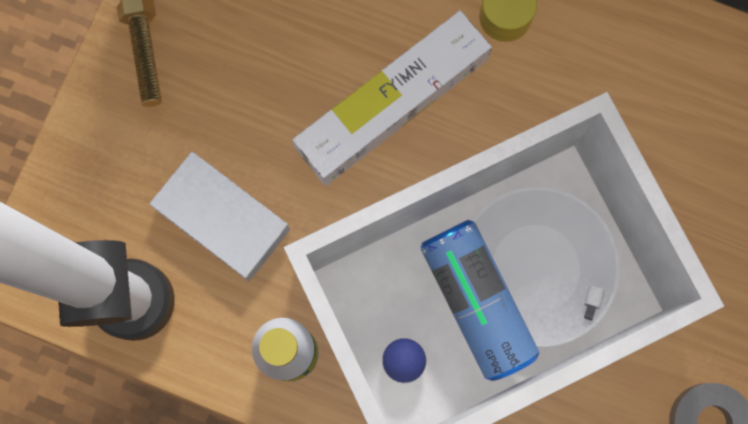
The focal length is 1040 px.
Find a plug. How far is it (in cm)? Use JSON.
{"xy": [593, 301], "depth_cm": 93.3}
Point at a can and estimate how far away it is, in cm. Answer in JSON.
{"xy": [480, 301], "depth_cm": 88.2}
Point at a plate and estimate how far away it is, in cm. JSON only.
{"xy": [550, 259], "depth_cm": 96.5}
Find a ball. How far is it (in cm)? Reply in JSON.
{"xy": [404, 360], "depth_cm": 91.3}
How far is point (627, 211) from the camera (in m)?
0.93
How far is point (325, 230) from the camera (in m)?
0.85
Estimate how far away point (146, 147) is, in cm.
99.1
